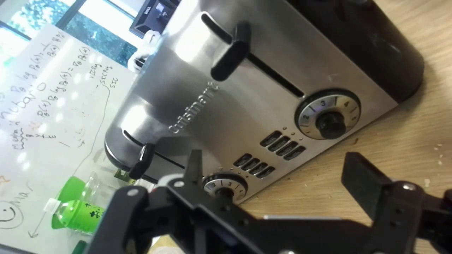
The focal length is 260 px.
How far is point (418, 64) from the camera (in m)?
0.192
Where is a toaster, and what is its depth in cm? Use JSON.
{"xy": [270, 75], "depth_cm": 18.5}
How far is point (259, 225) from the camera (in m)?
0.083
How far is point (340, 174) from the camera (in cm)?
23.0
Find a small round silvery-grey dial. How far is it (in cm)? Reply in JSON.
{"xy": [328, 113], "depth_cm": 19.7}
